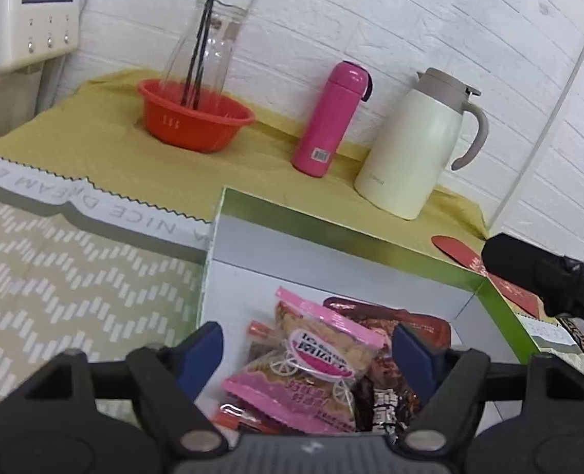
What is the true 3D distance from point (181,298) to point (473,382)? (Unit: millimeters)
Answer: 228
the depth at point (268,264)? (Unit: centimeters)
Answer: 32.7
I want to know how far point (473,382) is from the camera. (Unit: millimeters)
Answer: 77
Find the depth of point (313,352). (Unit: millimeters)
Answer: 212
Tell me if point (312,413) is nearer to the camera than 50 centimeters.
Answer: Yes
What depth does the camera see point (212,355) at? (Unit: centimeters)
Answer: 12.2
